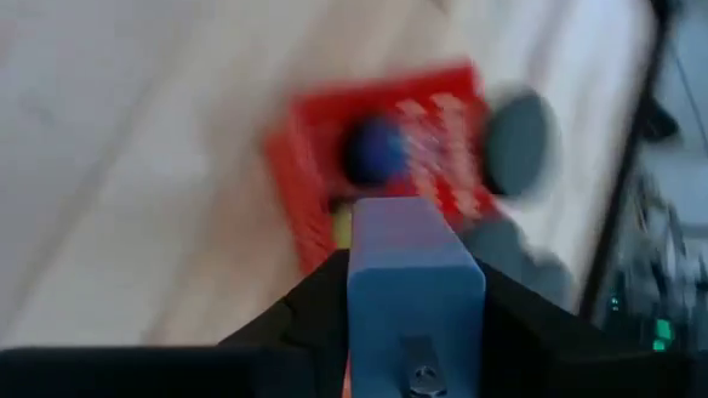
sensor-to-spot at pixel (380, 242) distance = 3.6 in
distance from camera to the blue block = 3.0 in
